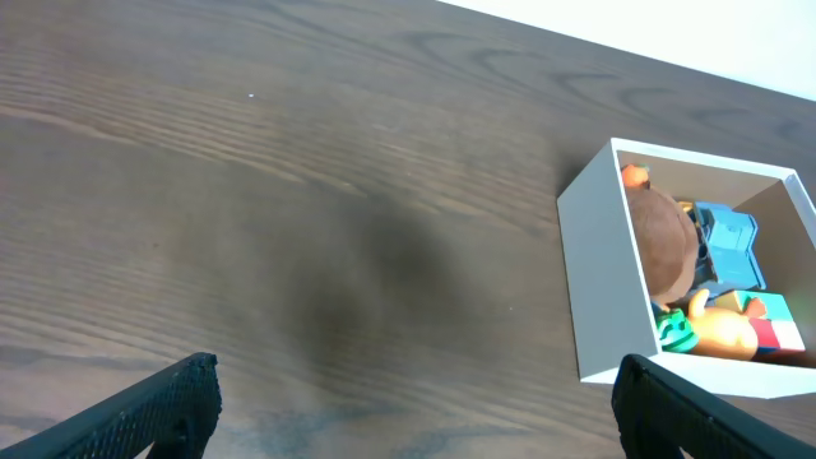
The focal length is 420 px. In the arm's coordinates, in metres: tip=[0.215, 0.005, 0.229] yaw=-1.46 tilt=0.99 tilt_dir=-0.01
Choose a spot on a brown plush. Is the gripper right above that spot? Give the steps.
Brown plush: at (661, 222)
Spot straight below the gripper: (347, 438)
Offset right in the image ≈ 0.228 m
Offset up in the image ≈ 0.153 m
Image right, in the arm's axes = (cos(yaw), sin(yaw)) = (cos(-1.46), sin(-1.46)) = (0.111, -0.994)
Image up, in the arm's axes = (-sin(yaw), cos(yaw)) = (0.994, 0.111)
Move = offset right × image right + offset up × image up = 0.228 × (0.111, -0.994) + 0.153 × (0.994, 0.111) = (0.177, -0.210) m
Goal = tip + move = (0.215, 0.005) + (0.177, -0.210) = (0.392, -0.205) m
Length of the move = √(0.177² + (-0.210)²) = 0.275 m
Lined up (within 0.02 m)? 0.275 ≥ 0.02, so no
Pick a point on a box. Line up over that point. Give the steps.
Box: at (760, 189)
Spot straight below the gripper: (347, 438)
Offset right in the image ≈ 0.365 m
Offset up in the image ≈ 0.213 m
Image right, in the arm's axes = (cos(yaw), sin(yaw)) = (cos(-1.46), sin(-1.46)) = (0.111, -0.994)
Image up, in the arm's axes = (-sin(yaw), cos(yaw)) = (0.994, 0.111)
Move = offset right × image right + offset up × image up = 0.365 × (0.111, -0.994) + 0.213 × (0.994, 0.111) = (0.252, -0.339) m
Goal = tip + move = (0.215, 0.005) + (0.252, -0.339) = (0.467, -0.334) m
Length of the move = √(0.252² + (-0.339)²) = 0.422 m
Lined up to begin with (within 0.02 m)? 0.422 ≥ 0.02, so no
